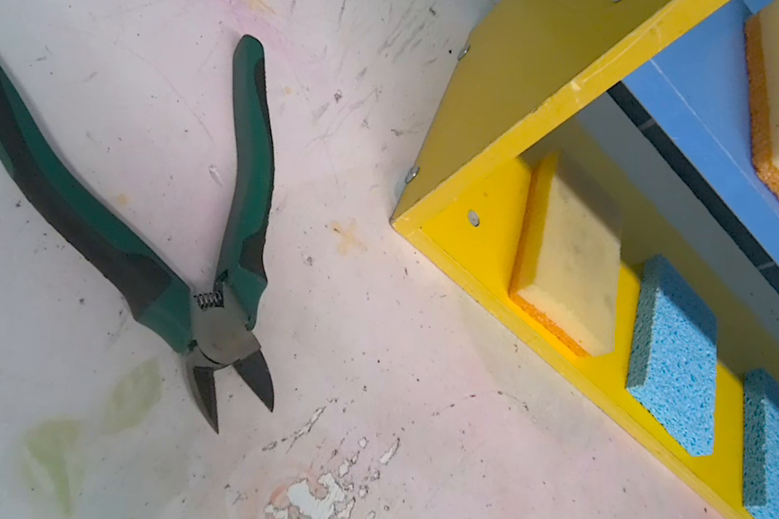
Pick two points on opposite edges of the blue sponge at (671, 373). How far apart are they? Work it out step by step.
Physical span ≈ 12.2 cm
Edges: (669, 433), (675, 269)
Span in the image = √((675 − 669)² + (433 − 269)²) = 164 px
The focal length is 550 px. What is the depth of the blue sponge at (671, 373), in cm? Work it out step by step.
Distance = focal length × physical span / span in the image = 550 × 12.2 / 164 = 40.9 cm
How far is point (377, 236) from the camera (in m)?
0.30
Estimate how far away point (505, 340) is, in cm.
33.5
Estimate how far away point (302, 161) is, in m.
0.29
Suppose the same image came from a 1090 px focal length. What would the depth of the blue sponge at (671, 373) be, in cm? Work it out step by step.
Distance = focal length × physical span / span in the image = 1090 × 12.2 / 164 = 81.1 cm
